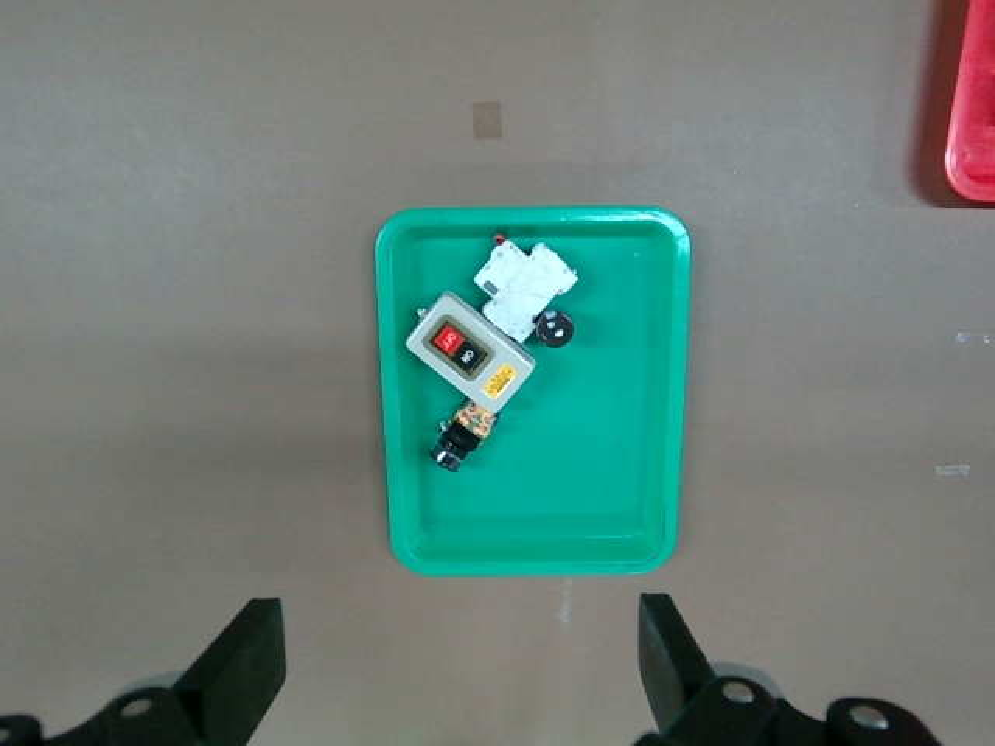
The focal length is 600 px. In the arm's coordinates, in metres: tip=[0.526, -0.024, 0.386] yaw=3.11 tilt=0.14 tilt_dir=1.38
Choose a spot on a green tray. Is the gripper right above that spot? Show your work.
Green tray: at (571, 488)
Going straight down, the gripper lands at: (498, 362)
Gap right in the image ≈ 0.065 m
Gap up in the image ≈ -0.134 m
Image right, in the arm's axes = (cos(yaw), sin(yaw)) = (cos(3.11), sin(3.11)) = (-1.000, 0.032)
Image up, in the arm's axes = (-sin(yaw), cos(yaw)) = (-0.032, -1.000)
Move = gap right · image right + gap up · image up = 0.065 · (-1.000, 0.032) + (-0.134) · (-0.032, -1.000) = (-0.061, 0.136) m
Target = tip + move = (0.526, -0.024) + (-0.061, 0.136) = (0.465, 0.112) m
Distance to move = √((-0.061)² + 0.136²) = 0.149 m
Lined up (within 0.02 m)? 0.149 ≥ 0.02, so no
